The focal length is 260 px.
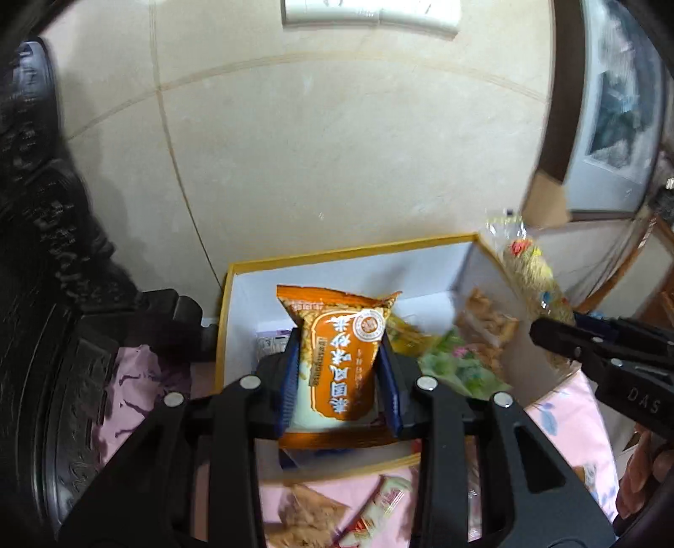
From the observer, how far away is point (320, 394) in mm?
92

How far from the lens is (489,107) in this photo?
0.732 ft

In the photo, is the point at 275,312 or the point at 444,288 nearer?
the point at 275,312

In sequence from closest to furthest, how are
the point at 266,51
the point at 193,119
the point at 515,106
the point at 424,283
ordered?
the point at 266,51 → the point at 193,119 → the point at 515,106 → the point at 424,283

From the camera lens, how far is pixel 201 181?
9.50 inches

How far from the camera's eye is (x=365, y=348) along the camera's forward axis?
0.099 m

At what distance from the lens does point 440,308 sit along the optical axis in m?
0.361

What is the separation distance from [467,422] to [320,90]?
0.859ft

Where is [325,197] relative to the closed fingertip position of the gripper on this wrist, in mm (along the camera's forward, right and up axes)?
(152, -12, 114)

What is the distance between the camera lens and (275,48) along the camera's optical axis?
0.544 feet

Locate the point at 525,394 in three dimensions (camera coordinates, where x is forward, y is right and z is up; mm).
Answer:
(222, 226, -152)

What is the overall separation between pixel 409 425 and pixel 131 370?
40.3 cm

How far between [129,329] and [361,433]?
322mm

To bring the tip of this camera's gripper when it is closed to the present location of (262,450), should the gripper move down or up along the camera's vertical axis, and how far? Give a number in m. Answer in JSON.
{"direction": "down", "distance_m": 0.159}

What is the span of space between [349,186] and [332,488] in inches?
12.95

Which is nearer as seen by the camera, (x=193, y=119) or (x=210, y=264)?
(x=193, y=119)

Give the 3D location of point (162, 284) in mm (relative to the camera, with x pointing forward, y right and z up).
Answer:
(323, -259, -24)

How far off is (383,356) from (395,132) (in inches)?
9.27

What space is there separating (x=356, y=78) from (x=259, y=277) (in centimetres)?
24.3

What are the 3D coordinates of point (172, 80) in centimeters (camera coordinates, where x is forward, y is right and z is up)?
(16.0, -15.7, 17.9)

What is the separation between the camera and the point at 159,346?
0.924 ft

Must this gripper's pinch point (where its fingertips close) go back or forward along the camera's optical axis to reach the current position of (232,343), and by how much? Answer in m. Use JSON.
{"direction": "forward", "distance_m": 0.103}

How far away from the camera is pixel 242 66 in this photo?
17.1cm

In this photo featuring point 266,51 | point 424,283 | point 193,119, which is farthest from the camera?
point 424,283

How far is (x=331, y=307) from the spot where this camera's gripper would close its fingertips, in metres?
0.028

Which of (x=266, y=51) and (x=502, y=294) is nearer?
(x=266, y=51)

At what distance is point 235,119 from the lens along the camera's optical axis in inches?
8.12
